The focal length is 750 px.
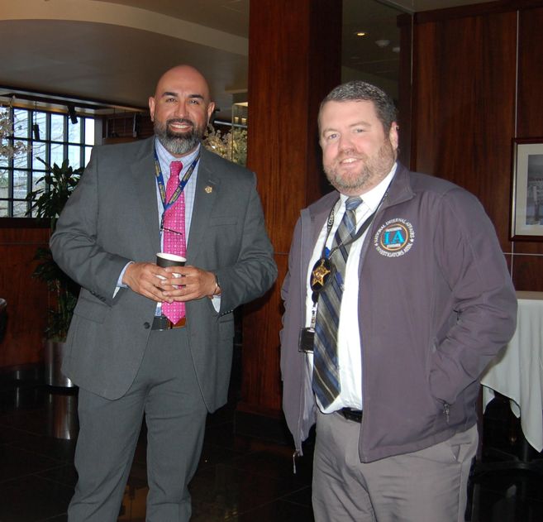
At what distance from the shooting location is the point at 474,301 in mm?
1814

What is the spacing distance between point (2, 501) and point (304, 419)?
236 centimetres

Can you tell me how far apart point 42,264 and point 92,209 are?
429 cm

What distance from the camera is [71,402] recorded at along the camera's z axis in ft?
20.1

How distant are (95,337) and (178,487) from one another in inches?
24.5

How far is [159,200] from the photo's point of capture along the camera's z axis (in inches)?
105

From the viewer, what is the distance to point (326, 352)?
1985mm

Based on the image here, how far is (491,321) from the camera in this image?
1.80 meters

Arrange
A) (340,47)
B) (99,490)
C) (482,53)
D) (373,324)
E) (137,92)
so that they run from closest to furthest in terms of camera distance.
1. (373,324)
2. (99,490)
3. (340,47)
4. (482,53)
5. (137,92)

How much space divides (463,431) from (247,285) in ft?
3.32

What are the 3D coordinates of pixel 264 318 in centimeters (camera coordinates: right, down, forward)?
(-5, 39, 509)

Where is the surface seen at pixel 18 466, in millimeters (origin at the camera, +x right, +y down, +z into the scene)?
(-1488, 1211, 4391)

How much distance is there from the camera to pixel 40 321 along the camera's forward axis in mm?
6980

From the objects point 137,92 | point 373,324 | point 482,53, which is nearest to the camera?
point 373,324

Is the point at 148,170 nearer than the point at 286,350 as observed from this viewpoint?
No

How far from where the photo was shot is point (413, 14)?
21.8 ft

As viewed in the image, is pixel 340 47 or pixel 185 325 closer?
pixel 185 325

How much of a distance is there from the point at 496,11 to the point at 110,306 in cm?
504

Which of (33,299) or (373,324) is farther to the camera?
(33,299)

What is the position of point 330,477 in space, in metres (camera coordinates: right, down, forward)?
(0.16, 0.61, 2.09)

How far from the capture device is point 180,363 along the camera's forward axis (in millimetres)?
2609

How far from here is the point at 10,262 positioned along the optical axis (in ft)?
22.0

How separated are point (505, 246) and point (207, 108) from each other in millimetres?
4290
